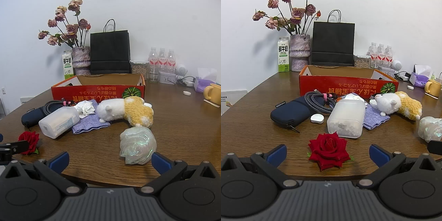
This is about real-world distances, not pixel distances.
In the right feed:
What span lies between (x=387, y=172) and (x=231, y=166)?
0.111 meters

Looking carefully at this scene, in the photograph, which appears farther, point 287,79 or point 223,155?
point 287,79

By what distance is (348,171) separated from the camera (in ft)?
0.575

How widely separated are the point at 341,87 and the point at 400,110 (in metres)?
0.183

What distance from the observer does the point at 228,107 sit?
3.221ft

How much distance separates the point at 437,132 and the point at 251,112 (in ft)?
1.480

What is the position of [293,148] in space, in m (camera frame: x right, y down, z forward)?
(-0.065, 0.065, 0.210)

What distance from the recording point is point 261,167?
6.9 cm

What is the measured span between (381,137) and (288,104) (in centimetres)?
21.8

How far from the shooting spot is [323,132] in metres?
0.256

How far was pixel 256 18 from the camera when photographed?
0.519 metres

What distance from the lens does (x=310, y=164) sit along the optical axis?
0.182 meters

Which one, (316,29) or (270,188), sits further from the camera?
(316,29)

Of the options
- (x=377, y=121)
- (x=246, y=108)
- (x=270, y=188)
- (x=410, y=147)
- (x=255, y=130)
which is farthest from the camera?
(x=246, y=108)

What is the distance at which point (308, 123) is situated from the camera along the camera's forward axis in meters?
0.279

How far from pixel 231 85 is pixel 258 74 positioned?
0.336 m

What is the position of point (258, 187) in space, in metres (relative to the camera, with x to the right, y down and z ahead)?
(-0.036, 0.038, 0.048)

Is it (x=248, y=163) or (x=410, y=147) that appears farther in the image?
(x=410, y=147)

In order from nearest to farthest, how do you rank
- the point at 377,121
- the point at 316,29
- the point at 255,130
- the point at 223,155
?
1. the point at 223,155
2. the point at 255,130
3. the point at 377,121
4. the point at 316,29

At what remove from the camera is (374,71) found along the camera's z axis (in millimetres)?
584

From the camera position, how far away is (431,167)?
2.58 inches

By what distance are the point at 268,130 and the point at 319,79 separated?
0.637 feet

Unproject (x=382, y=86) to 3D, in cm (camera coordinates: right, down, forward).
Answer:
(16.6, -7.7, 39.1)
